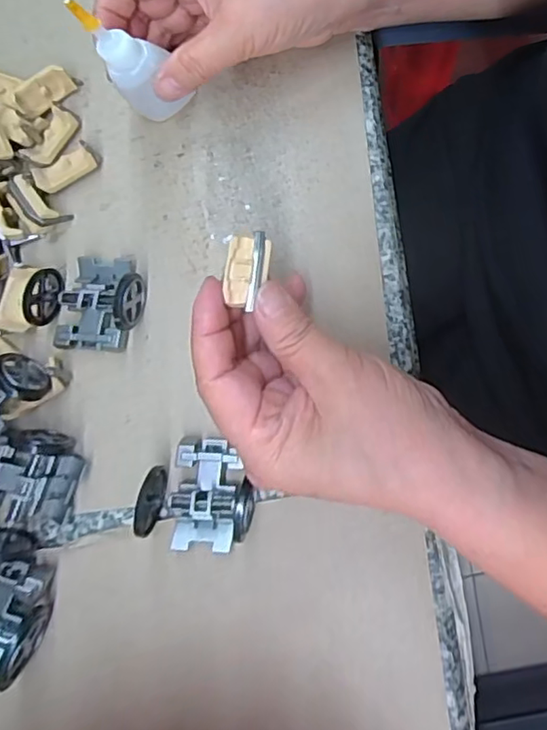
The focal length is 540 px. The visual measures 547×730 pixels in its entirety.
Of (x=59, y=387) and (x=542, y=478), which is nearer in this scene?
(x=542, y=478)

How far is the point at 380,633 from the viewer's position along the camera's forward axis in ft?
0.980

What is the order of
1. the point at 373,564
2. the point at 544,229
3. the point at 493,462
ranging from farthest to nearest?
the point at 373,564
the point at 544,229
the point at 493,462

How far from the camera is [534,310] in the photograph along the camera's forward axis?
0.289 metres

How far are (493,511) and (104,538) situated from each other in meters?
0.185

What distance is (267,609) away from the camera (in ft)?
1.001

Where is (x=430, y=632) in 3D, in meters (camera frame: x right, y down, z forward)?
(0.076, 0.112, 0.294)

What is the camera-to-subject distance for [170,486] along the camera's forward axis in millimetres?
305

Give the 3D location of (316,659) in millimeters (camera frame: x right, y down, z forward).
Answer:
(26, 119, 302)

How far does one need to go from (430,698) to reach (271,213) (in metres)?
0.234

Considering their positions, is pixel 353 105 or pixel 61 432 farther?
pixel 61 432

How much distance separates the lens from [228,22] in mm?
233

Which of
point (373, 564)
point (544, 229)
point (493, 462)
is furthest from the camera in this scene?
point (373, 564)

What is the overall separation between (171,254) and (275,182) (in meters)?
0.067

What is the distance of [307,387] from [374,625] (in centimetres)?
12.4

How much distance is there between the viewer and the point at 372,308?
0.290 m

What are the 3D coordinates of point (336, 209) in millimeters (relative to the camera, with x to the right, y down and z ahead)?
(34, -85, 287)

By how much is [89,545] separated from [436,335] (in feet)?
0.784

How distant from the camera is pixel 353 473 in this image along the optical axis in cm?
23.0

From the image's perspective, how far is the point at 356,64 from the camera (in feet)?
0.917

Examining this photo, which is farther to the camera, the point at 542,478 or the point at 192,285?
the point at 192,285

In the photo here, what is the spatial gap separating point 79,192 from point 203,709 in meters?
0.248

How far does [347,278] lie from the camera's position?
0.289 metres
